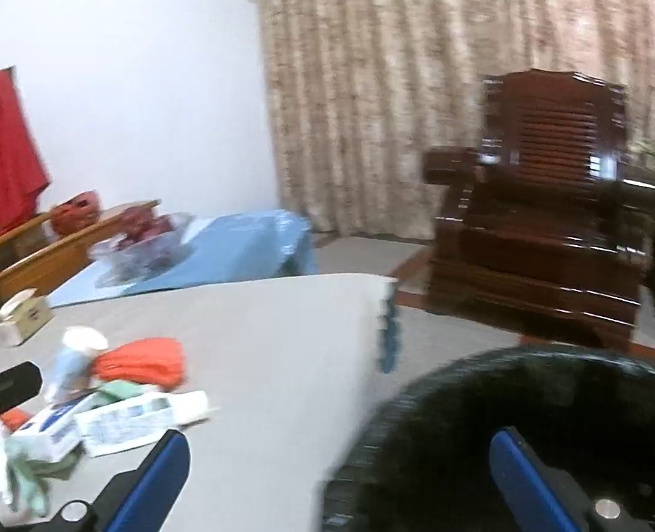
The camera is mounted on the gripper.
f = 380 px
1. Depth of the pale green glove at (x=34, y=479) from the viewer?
~9.1 inches.
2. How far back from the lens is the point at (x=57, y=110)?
~55.3 inches.
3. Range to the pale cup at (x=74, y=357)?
~12.2 inches.
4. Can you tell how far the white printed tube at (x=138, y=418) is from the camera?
~11.9 inches.
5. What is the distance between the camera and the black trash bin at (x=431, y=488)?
~10.6 inches.
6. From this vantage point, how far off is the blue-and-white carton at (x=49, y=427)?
~9.9 inches.
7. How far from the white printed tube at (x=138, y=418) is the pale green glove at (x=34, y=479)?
~5.3 inches.
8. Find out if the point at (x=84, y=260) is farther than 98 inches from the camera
No.
